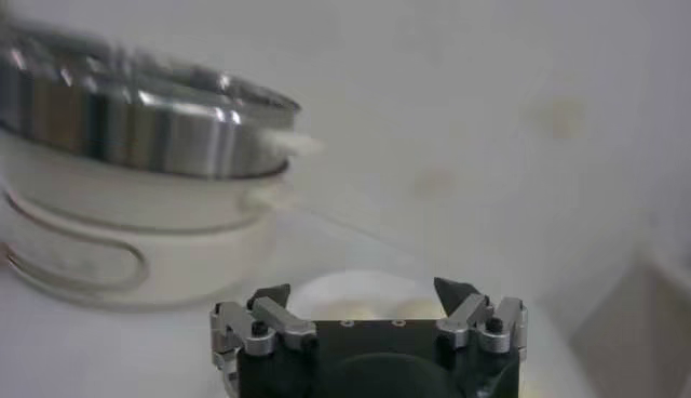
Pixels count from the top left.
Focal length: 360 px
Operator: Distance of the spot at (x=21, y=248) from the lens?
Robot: Around 31.1 cm.
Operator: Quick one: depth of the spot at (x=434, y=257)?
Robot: Depth: 70.6 cm.
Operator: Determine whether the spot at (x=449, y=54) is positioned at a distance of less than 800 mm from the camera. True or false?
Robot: True
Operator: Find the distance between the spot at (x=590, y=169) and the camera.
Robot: It's 60.6 cm away.
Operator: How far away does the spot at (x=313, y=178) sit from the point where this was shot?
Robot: Roughly 72.6 cm from the viewpoint.
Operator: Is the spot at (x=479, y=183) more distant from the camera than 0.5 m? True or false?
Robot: True
